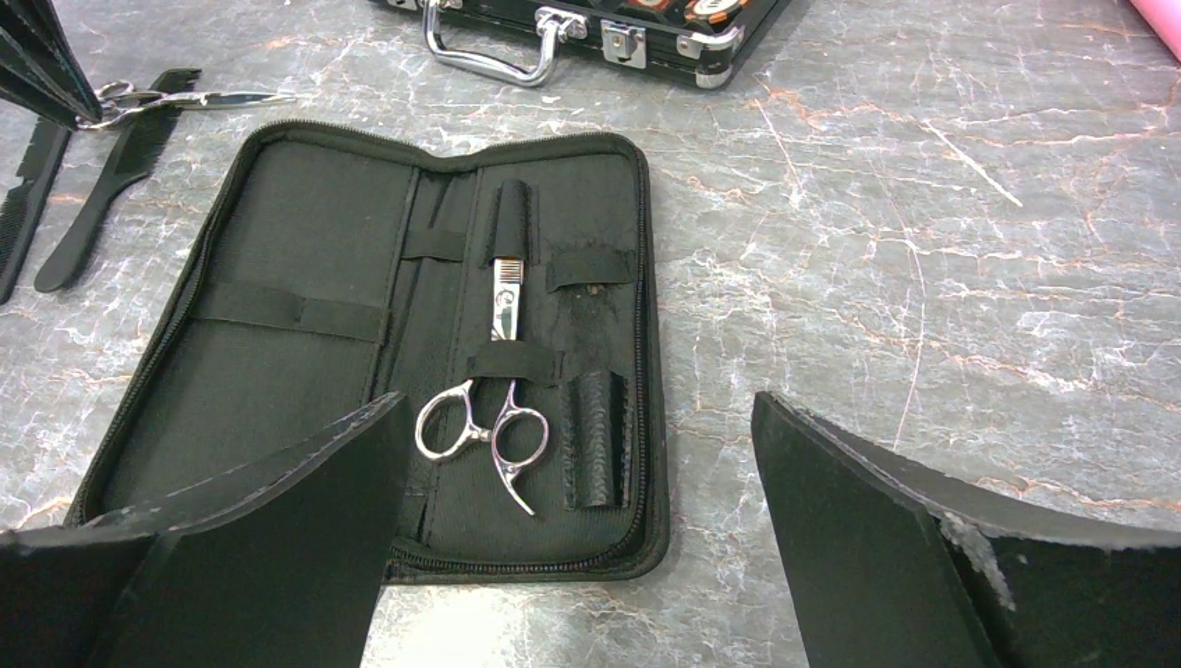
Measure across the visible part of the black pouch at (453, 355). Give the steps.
Actual span ~ 20.7 cm
Opposite edges: (149, 343), (659, 364)
Apparent span = sqrt((659 - 149)**2 + (364 - 343)**2) = 510 px
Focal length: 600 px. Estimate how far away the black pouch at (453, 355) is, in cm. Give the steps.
Distance = focal length * actual span / apparent span = 600 * 20.7 / 510 = 24.4 cm
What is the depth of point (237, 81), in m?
0.418
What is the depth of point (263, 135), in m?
0.305
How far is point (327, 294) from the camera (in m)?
0.273
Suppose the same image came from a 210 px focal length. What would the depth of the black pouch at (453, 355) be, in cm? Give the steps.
Distance = focal length * actual span / apparent span = 210 * 20.7 / 510 = 8.5 cm
